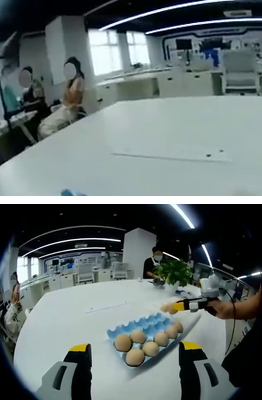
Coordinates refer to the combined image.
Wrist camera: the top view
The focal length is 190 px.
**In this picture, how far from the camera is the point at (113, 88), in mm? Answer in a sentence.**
The point at (113, 88) is at a depth of 3345 mm.

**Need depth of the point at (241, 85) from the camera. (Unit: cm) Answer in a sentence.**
The point at (241, 85) appears at a camera distance of 211.2 cm.

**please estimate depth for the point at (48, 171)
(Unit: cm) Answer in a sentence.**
The point at (48, 171) appears at a camera distance of 45.3 cm.

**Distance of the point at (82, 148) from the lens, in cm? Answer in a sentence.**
Looking through the camera, the point at (82, 148) is about 56.0 cm away.

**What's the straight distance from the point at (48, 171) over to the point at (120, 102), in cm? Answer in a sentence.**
distance from the point at (48, 171) to the point at (120, 102) is roughly 76.1 cm

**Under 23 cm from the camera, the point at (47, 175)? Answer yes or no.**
no

